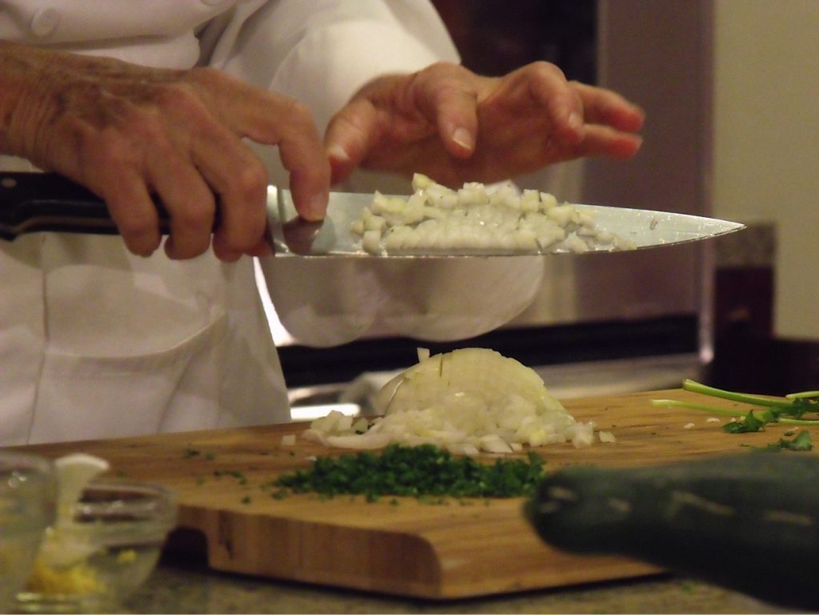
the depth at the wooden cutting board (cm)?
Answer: 98.4 centimetres
